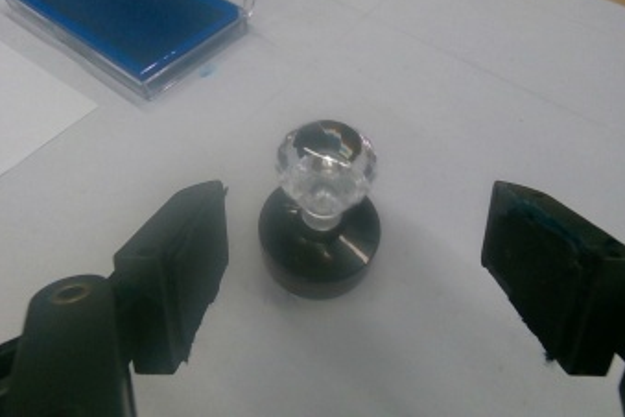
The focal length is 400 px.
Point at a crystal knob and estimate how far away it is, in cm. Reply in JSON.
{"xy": [325, 165], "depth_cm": 13.0}
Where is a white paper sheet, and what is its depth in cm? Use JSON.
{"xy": [6, 107], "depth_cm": 22.2}
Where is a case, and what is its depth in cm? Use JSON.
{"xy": [144, 24], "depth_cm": 24.6}
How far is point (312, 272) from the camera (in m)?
0.162
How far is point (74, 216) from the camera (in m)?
0.190
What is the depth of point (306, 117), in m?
0.235
